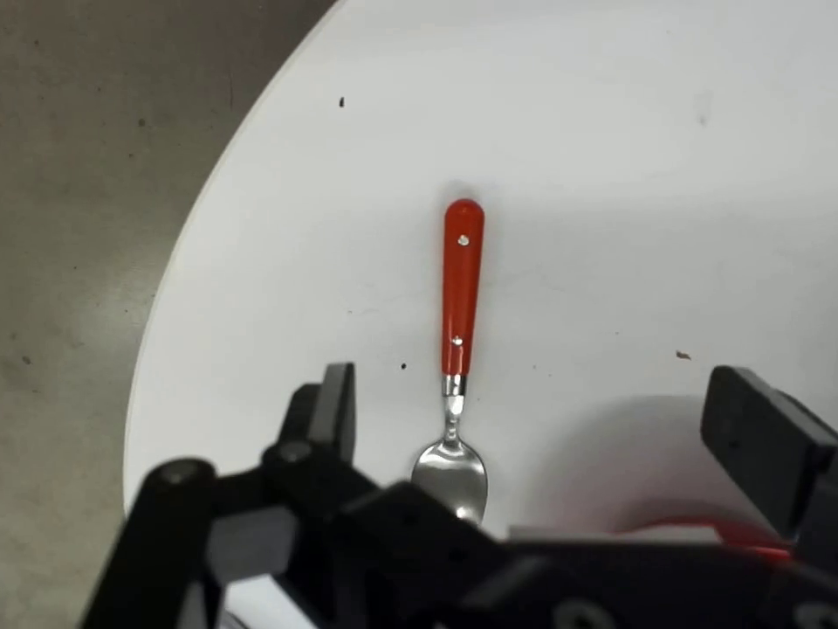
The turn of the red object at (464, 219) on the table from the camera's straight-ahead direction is 6°.
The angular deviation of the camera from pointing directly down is 25°.
